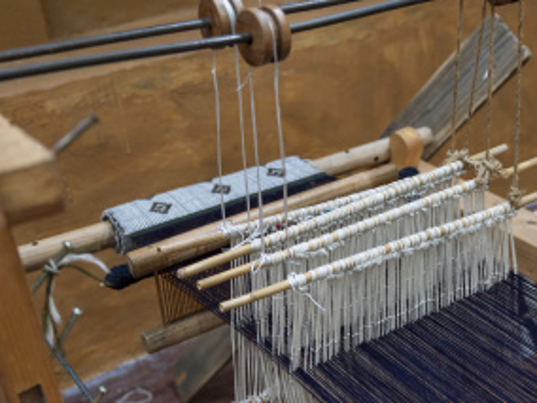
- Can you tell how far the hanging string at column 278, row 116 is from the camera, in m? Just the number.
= 1.69
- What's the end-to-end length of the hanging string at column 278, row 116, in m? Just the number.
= 0.29
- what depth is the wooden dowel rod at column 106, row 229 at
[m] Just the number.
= 2.11
